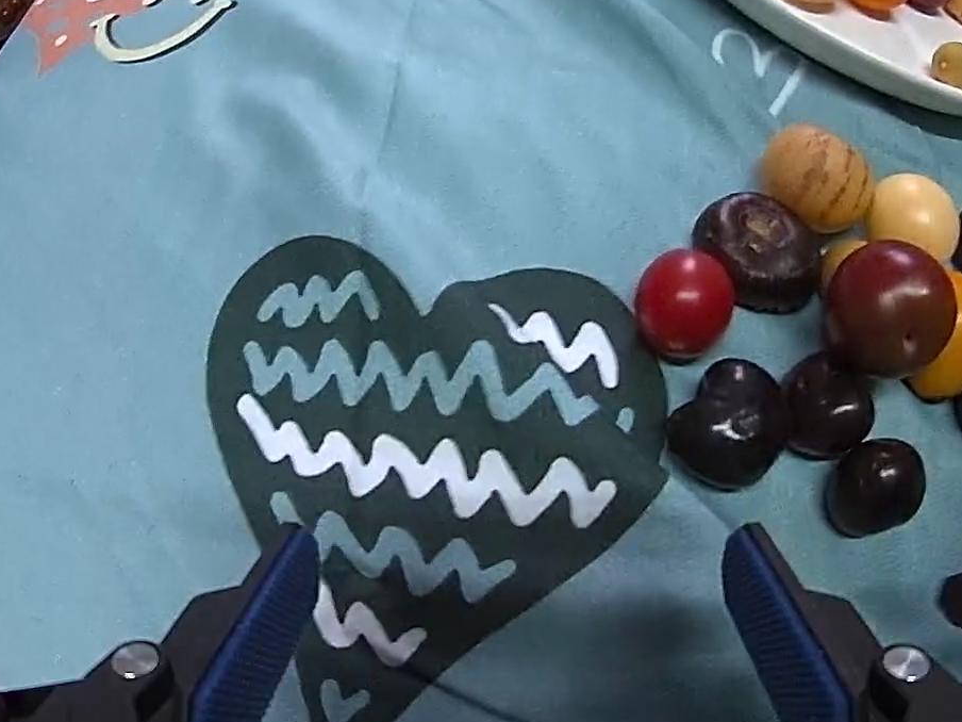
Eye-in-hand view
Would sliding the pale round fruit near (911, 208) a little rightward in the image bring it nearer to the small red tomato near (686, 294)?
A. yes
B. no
B.
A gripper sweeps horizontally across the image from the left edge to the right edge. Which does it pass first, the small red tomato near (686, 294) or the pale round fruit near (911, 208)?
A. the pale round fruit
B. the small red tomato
B.
